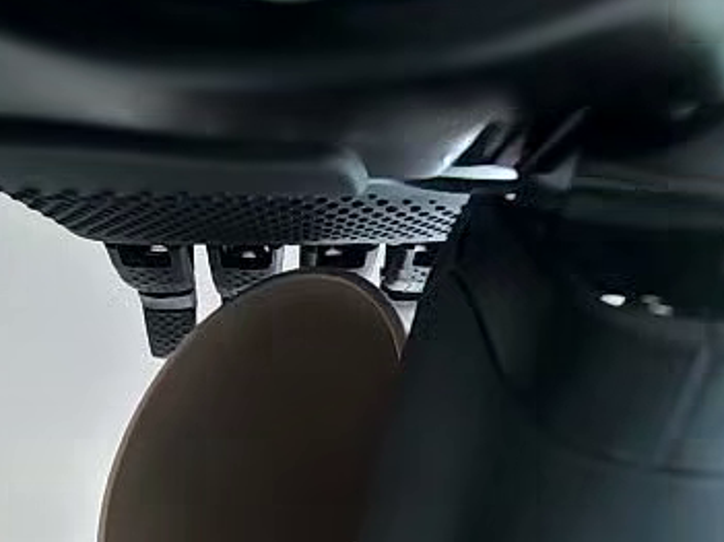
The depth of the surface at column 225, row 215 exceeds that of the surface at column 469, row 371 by 3.2 cm.
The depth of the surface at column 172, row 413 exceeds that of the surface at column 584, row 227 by 8.0 cm.
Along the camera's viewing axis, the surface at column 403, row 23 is 5.3 cm out.
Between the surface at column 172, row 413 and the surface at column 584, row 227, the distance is 10.7 cm.
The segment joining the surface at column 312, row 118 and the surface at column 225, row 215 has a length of 3.9 cm.
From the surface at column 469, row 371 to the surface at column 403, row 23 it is 3.1 cm.
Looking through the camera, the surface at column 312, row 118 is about 5.9 cm away.
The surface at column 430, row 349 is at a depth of 6.7 cm.
